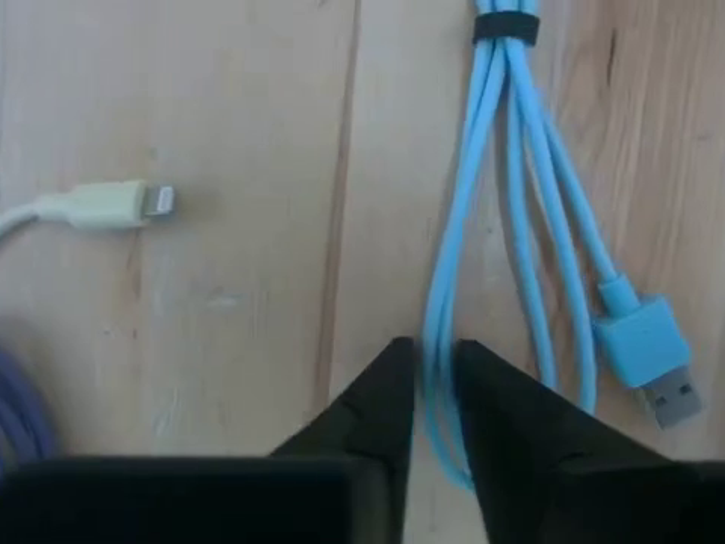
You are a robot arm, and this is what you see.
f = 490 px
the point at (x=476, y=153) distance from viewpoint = 10.0 cm
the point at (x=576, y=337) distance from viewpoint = 10.5 cm
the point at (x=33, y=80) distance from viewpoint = 10.9 cm
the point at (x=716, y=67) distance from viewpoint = 10.0 cm
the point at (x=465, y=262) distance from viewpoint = 10.7 cm
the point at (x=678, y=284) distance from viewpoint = 10.4 cm
